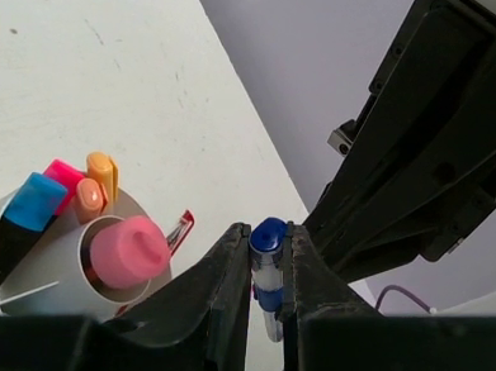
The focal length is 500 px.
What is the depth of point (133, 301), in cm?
33.9
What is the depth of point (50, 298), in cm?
32.2
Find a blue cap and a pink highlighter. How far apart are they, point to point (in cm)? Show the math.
Blue cap: pixel (32, 207), depth ~ 31.5 cm
Pink highlighter: pixel (127, 253), depth ~ 30.7 cm
Offset across the image ~ 7.0 cm
Depth offset = 31.5 - 30.7 = 0.8 cm
Total distance = sqrt(offset across the image**2 + depth offset**2) = sqrt(7.0**2 + 0.8**2) = 7.0 cm
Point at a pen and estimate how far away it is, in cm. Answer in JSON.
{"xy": [102, 169], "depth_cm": 35.0}
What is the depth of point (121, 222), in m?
0.320
